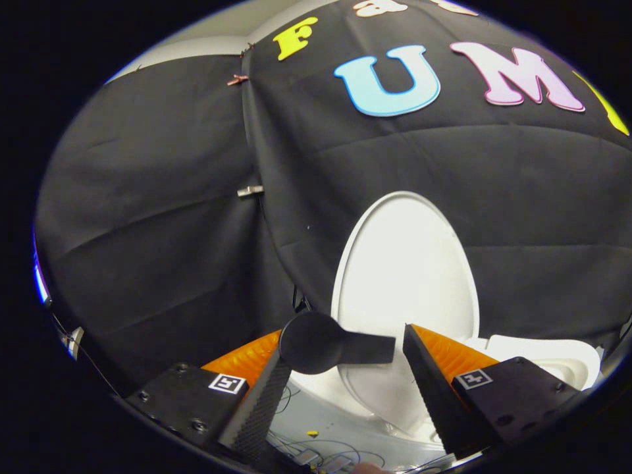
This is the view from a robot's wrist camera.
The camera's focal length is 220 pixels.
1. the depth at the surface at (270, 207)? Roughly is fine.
1.11 m.
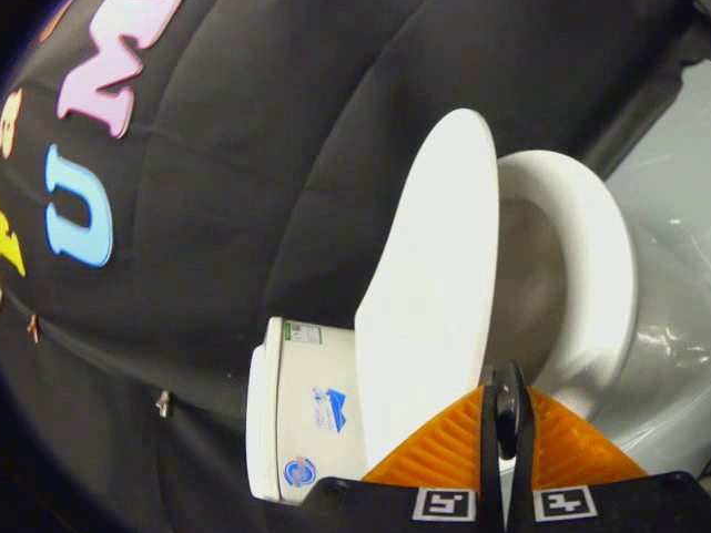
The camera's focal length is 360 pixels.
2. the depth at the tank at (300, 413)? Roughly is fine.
0.49 m.
